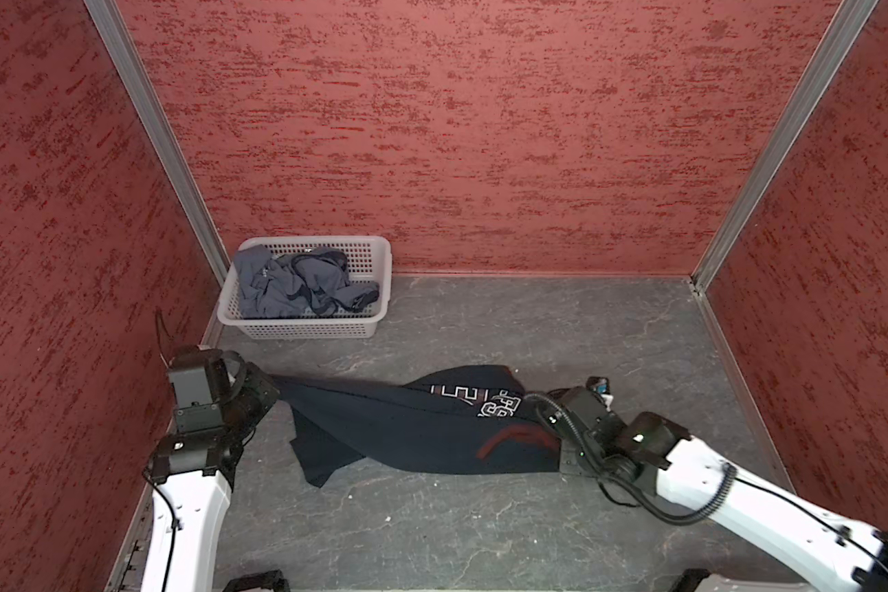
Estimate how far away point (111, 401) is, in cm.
84.2
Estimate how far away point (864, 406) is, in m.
0.798
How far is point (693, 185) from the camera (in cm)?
108.5
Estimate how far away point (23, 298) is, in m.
0.665
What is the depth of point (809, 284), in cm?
92.2
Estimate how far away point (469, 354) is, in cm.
108.9
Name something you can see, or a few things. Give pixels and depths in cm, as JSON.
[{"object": "white plastic laundry basket", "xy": [369, 258], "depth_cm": 120.4}, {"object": "grey-blue tank top in basket", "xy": [269, 282], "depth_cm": 110.8}]
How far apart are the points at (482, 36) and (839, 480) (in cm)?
96.4
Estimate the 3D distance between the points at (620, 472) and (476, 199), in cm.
71.0
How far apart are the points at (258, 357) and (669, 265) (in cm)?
102.0
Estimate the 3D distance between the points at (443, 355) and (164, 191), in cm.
66.5
